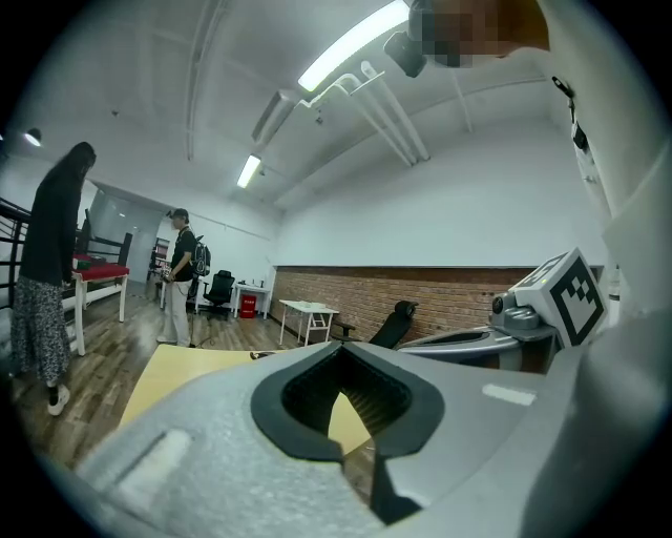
Which of the two, pixel (449, 221) or pixel (209, 211), is further from the camera?
pixel (209, 211)

Estimate the extra distance from the camera to pixel (324, 232) compared with pixel (257, 131). [meters]
1.21 m

Range to pixel (427, 352)? [meters]
0.11 m

Guess how far pixel (365, 127) is from the lens. [meters]
1.75 m

dist pixel (324, 232) to pixel (365, 127)? [meters]
1.79 m

